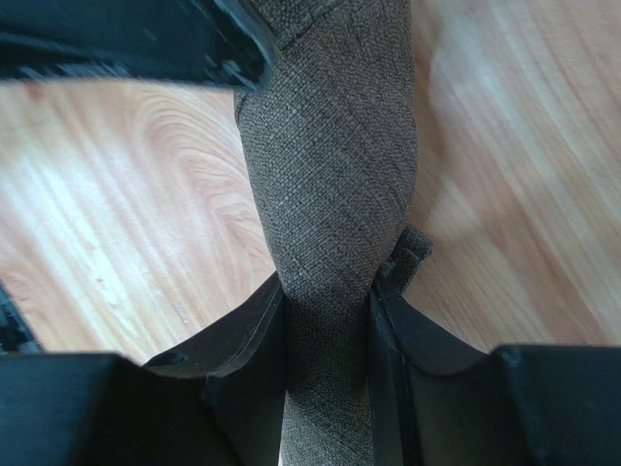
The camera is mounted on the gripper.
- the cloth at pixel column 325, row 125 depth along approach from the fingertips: 0.8 centimetres
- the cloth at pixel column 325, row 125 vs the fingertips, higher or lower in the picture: higher
